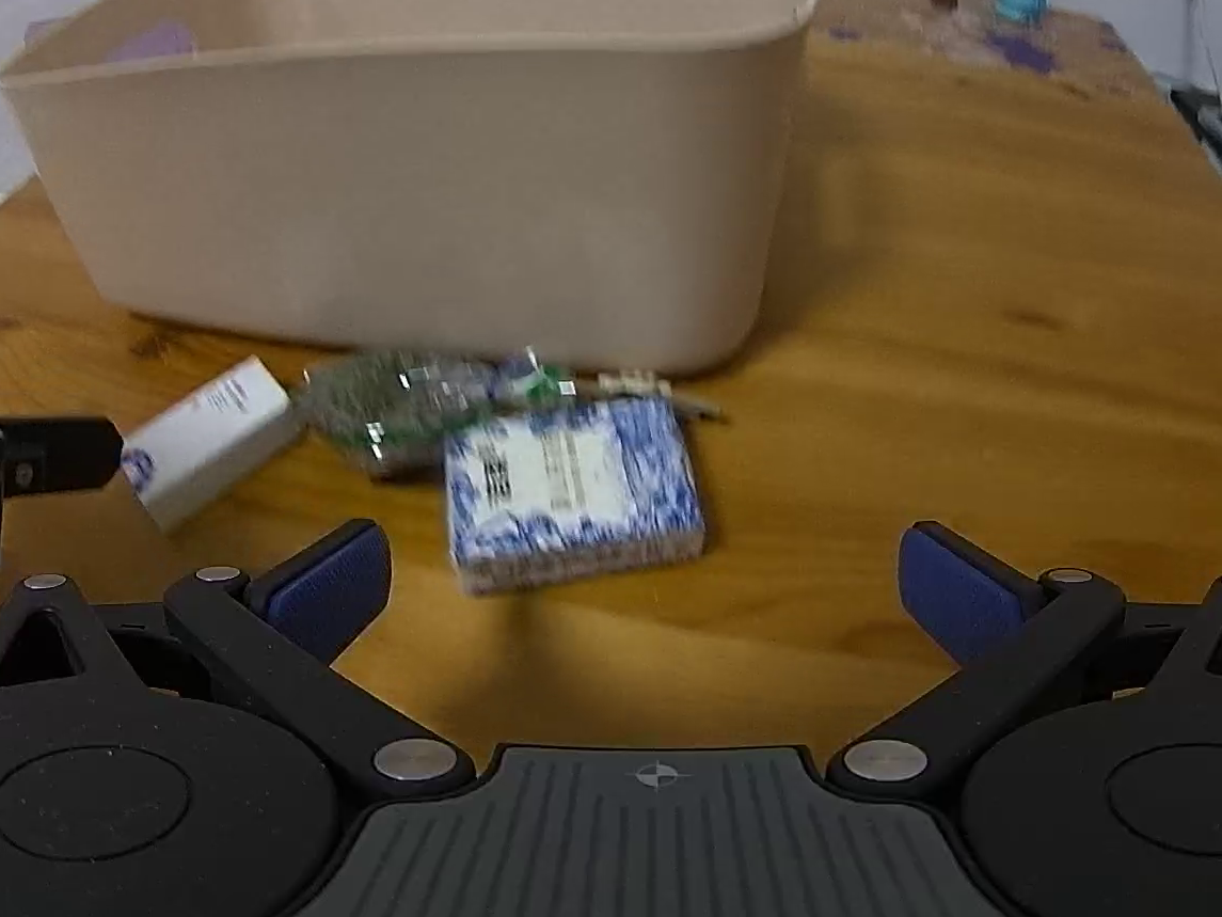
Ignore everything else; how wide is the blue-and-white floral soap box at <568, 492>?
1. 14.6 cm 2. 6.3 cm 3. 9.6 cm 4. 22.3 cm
2
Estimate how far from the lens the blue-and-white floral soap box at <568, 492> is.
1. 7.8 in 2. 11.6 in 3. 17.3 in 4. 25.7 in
1
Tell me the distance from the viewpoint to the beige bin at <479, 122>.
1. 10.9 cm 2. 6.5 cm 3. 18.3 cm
3
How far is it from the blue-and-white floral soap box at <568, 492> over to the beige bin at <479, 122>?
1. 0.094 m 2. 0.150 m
1
